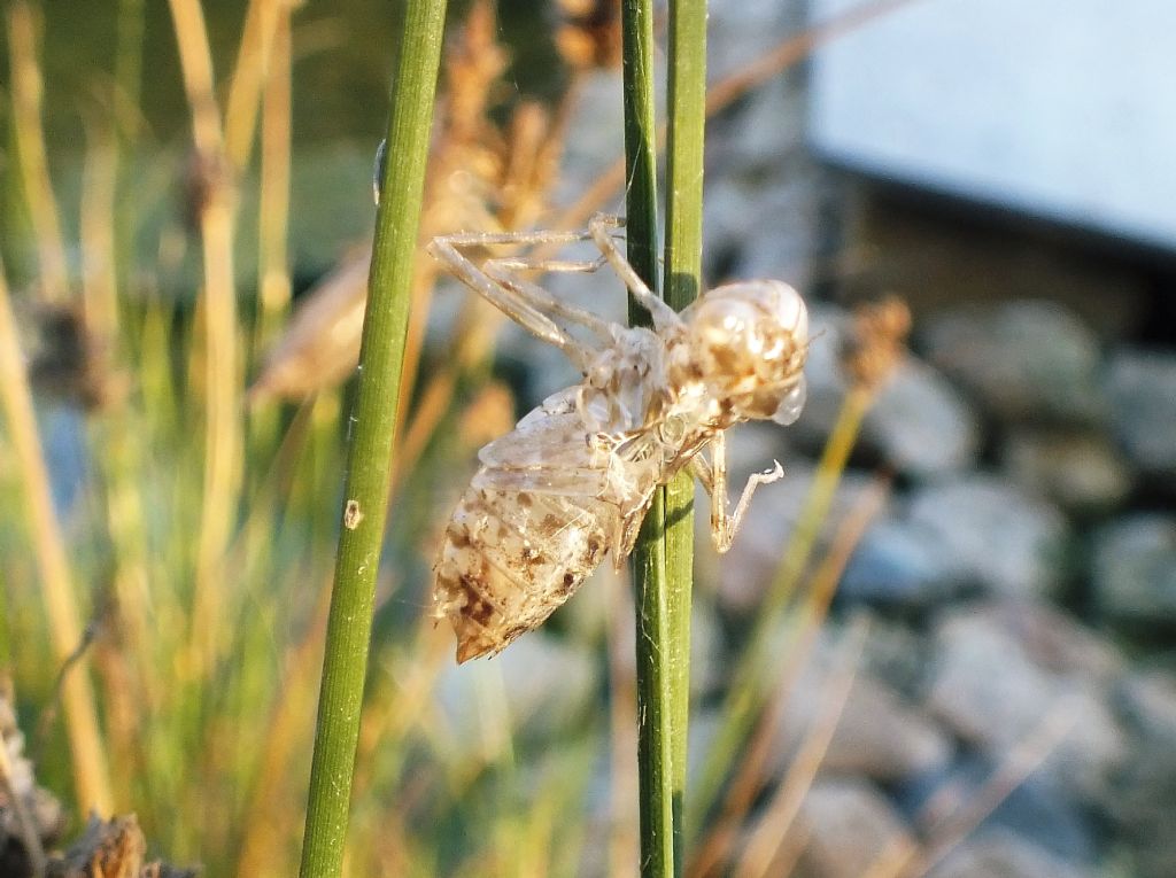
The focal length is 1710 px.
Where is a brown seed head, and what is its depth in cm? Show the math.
Location: (876, 342)
Opposite edges: (858, 386), (895, 296)
Size in the image = √((895 − 858)² + (386 − 296)²) = 97 px
Physical size ≈ 1.3 cm
Distance from the camera = focal length × physical size / size in the image = 1710 × 1.3 / 97 = 22.9 cm
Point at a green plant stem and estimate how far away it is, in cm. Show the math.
Location: (775, 608)
Opposite edges: (694, 831), (860, 387)
Size in the image = √((860 − 694)² + (831 − 387)²) = 474 px
Physical size ≈ 7.2 cm
Distance from the camera = focal length × physical size / size in the image = 1710 × 7.2 / 474 = 26.0 cm
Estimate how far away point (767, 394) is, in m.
0.160
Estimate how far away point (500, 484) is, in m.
0.167
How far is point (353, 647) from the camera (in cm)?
13.0
